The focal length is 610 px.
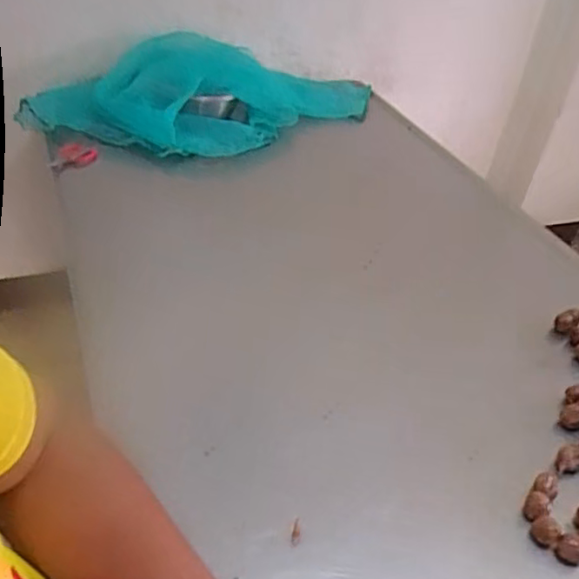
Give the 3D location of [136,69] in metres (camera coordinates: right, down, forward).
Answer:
(-0.388, -0.561, 1.559)

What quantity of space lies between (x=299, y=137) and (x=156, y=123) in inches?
15.95

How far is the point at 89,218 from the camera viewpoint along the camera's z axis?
160.1 centimetres

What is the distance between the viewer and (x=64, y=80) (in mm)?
1580

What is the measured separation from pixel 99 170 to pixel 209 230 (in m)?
0.317

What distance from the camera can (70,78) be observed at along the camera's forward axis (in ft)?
5.136

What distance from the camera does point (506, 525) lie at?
83.9 centimetres

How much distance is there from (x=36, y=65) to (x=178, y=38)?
378mm

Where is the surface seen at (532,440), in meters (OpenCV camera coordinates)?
(0.376, 0.233, 0.944)

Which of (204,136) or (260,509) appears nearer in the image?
(260,509)

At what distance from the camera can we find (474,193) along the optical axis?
168.6 cm

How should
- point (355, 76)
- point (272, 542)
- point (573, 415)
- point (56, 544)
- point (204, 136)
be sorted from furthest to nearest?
point (355, 76) > point (204, 136) > point (573, 415) > point (272, 542) > point (56, 544)

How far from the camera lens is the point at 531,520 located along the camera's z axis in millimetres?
826

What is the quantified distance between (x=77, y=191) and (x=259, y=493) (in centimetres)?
105.3

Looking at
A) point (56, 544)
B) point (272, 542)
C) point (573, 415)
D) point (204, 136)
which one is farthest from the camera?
point (204, 136)

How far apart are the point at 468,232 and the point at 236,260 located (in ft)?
2.190

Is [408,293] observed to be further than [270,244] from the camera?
Yes

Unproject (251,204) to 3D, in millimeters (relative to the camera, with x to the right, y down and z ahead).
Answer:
(-97, -218, 1570)

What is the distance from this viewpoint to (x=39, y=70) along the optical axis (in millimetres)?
1561

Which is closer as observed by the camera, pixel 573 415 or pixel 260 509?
pixel 260 509

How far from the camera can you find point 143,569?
1.464ft

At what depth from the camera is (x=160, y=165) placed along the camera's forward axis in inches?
59.86

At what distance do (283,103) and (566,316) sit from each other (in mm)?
922
